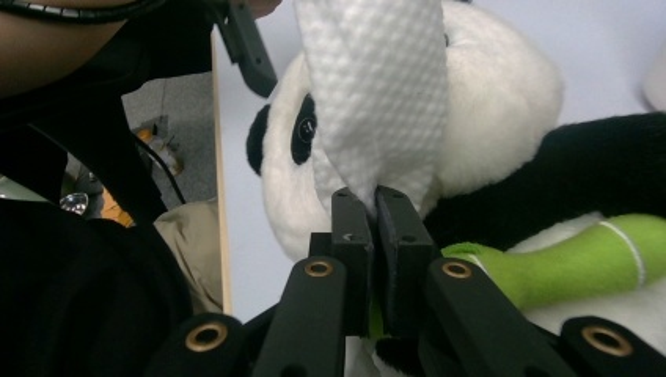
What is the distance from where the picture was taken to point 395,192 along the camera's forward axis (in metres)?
0.108

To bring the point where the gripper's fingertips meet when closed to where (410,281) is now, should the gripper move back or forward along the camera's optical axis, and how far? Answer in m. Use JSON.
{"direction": "back", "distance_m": 0.036}

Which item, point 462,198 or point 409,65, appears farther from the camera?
point 462,198

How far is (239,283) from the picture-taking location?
0.235 metres

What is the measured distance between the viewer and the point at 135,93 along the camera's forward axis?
159.7 cm

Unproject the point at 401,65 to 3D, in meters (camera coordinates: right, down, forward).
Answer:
(0.019, -0.034, 0.093)

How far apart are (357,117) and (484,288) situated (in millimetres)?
53

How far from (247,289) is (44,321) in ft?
0.522

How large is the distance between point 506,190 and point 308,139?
0.305 ft

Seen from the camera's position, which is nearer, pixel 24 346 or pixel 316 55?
pixel 316 55

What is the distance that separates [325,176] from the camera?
114 mm

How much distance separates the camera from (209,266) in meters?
0.347

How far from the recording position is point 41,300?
260 millimetres

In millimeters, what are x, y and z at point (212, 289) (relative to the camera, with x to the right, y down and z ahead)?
(-123, 104, 350)

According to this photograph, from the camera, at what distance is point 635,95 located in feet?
0.876

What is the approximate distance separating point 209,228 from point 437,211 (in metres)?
0.272

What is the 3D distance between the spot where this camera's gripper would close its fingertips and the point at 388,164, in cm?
1.8

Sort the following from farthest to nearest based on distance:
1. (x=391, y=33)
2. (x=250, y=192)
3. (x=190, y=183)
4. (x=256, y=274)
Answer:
(x=190, y=183) → (x=250, y=192) → (x=256, y=274) → (x=391, y=33)

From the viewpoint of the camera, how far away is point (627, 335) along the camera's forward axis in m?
0.054

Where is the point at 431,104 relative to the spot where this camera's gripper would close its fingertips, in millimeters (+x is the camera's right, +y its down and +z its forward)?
(22, -33, -5)

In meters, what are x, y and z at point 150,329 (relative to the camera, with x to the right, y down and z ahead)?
(-0.157, 0.121, 0.291)

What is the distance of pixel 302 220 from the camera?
0.144 m

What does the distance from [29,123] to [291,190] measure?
386 millimetres

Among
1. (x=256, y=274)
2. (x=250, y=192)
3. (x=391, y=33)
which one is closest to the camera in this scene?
(x=391, y=33)

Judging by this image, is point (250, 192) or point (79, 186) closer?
point (250, 192)

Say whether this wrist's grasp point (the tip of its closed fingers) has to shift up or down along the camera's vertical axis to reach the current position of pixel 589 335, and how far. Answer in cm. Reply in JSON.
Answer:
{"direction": "down", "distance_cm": 1.7}

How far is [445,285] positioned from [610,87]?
0.311 metres
